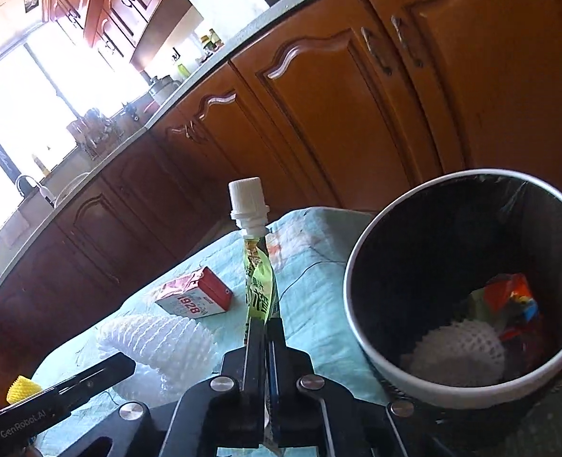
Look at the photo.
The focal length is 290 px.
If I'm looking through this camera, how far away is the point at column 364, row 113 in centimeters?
The estimated depth of the point at column 364, row 113 from the camera is 63.0 centimeters.
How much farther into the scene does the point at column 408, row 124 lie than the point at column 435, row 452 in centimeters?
With the point at column 435, row 452 set to zero depth, the point at column 408, row 124 sits at 52.5 centimeters.
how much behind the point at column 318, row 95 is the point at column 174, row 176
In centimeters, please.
The additional distance from the camera to the point at column 174, row 176, beyond the point at column 318, row 95, is 85.6 centimeters.
